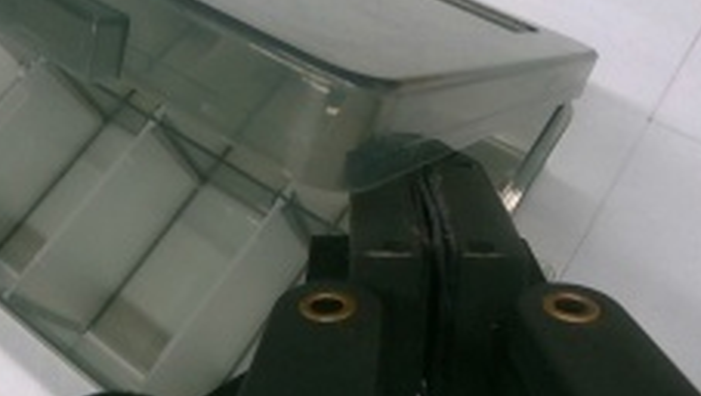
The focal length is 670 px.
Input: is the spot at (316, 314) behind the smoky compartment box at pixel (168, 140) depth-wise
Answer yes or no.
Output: no
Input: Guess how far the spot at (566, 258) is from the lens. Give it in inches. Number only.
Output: 7.9
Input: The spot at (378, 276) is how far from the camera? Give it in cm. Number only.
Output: 8.2
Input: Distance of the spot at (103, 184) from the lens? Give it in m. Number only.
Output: 0.188
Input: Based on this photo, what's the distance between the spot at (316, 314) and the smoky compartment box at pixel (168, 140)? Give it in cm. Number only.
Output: 14.1
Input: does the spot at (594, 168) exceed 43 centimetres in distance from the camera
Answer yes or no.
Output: no
